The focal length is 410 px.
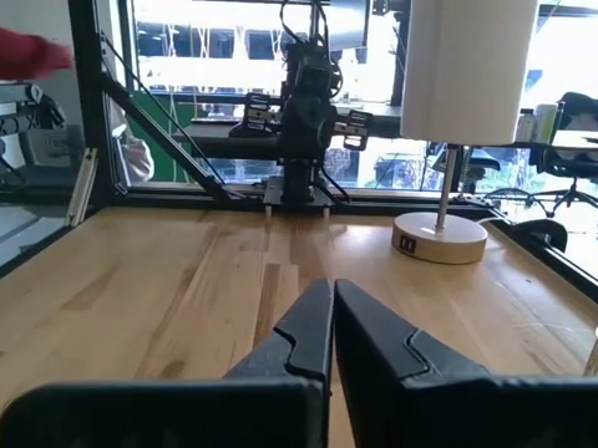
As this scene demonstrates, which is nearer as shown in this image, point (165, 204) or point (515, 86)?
point (515, 86)

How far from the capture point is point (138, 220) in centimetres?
68.3

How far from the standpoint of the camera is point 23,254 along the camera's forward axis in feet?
1.75

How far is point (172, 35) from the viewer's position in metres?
3.54

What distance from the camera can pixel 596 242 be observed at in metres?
3.09

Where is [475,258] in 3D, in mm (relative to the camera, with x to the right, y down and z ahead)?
(253, 49, 581)

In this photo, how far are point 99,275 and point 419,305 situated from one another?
0.39 meters

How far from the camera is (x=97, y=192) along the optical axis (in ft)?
2.37

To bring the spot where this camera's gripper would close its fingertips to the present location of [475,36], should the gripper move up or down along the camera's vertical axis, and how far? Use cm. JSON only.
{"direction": "up", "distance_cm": 24.4}

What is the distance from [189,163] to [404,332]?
0.69m

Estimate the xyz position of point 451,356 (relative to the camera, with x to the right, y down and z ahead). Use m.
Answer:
(0.024, 0.021, 0.065)

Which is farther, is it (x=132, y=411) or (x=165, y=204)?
(x=165, y=204)

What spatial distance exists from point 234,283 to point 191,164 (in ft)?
1.01

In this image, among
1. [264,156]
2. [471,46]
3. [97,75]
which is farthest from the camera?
[264,156]

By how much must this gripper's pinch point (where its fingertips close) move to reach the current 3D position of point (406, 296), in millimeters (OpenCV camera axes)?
(117, 67, 371)

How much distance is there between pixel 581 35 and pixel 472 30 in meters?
4.04

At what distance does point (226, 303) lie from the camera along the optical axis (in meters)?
0.45

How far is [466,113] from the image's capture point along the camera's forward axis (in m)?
0.51

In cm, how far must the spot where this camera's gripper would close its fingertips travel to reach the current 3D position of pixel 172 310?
36.3

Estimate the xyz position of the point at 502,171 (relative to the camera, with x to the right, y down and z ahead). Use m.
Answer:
(1.817, -0.472, 3.616)

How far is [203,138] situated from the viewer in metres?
1.14

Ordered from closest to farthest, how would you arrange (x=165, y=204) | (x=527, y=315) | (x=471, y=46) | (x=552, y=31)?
1. (x=527, y=315)
2. (x=471, y=46)
3. (x=165, y=204)
4. (x=552, y=31)

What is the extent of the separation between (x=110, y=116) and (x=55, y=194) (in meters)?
0.18

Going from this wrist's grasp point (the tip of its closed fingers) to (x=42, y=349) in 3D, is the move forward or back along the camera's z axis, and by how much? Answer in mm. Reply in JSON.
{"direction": "forward", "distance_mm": 253}

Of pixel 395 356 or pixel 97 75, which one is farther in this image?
pixel 97 75

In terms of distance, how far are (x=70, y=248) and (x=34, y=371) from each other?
0.27 m

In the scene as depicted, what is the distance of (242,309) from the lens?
0.44m
